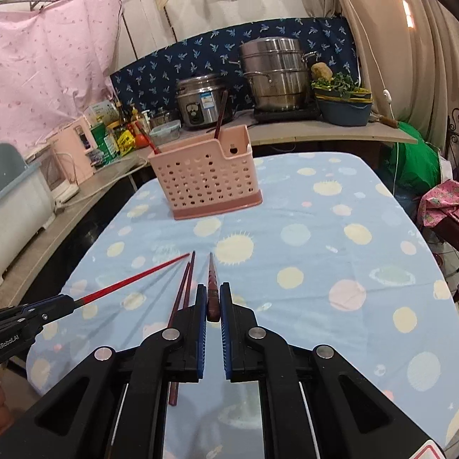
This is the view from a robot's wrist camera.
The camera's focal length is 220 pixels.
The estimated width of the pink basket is eighteen centimetres.
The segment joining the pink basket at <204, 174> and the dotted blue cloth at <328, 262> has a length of twenty-five centimetres.
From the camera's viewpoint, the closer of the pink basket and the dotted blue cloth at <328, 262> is the dotted blue cloth.
